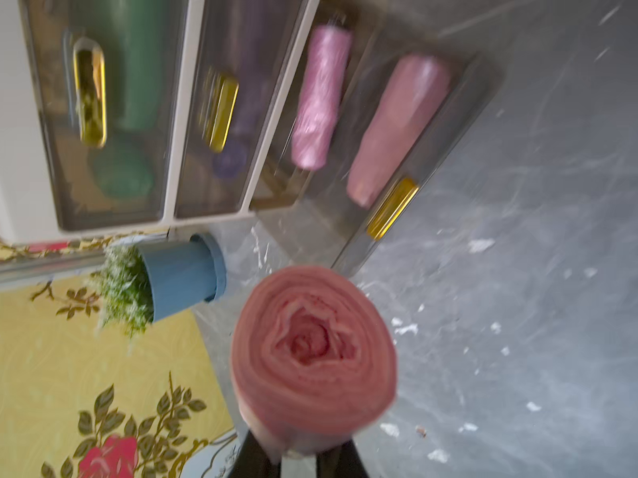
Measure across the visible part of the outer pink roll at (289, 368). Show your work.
Actual size ~ 4.7 cm
Edges: (238, 399), (379, 315)
Apparent size = sqrt((379 - 238)**2 + (399 - 315)**2) = 164 px
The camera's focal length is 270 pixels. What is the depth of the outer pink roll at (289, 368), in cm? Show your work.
Depth = focal length * actual size / apparent size = 270 * 4.7 / 164 = 7.7 cm
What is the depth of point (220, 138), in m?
0.203
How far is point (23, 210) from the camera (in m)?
0.156
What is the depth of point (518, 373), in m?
0.198
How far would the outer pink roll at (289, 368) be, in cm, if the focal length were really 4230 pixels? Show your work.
Depth = focal length * actual size / apparent size = 4230 * 4.7 / 164 = 121.2 cm
